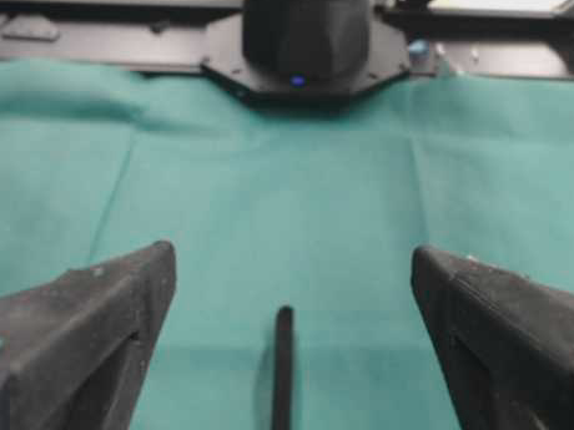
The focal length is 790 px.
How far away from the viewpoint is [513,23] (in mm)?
955

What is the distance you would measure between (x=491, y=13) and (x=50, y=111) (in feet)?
1.741

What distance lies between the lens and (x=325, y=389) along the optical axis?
47.5 centimetres

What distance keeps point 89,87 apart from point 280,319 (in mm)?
322

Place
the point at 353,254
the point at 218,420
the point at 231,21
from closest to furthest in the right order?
the point at 218,420, the point at 353,254, the point at 231,21

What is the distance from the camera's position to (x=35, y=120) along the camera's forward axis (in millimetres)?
692

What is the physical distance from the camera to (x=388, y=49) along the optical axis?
2.564 feet

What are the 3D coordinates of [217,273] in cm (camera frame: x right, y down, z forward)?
(-5.0, 4.2, 57.1)

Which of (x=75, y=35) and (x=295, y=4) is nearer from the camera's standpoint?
(x=295, y=4)

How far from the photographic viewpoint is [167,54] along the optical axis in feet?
2.711

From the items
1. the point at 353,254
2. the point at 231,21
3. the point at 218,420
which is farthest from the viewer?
the point at 231,21

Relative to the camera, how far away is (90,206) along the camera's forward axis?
0.618 meters

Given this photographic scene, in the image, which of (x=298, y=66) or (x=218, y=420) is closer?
(x=218, y=420)

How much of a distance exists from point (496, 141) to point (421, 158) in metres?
0.085

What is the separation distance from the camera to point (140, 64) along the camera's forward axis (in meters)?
0.762

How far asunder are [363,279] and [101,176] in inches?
9.11

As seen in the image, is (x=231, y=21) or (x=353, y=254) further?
(x=231, y=21)

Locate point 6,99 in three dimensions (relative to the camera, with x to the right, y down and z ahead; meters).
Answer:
(-0.250, -0.104, 0.706)

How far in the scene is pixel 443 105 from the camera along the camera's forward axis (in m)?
0.756

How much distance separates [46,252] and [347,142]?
271mm

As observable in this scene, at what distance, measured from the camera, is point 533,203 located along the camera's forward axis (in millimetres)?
658

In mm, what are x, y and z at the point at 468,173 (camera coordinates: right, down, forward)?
(156, -35, 687)

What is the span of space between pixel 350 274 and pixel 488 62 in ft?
1.432
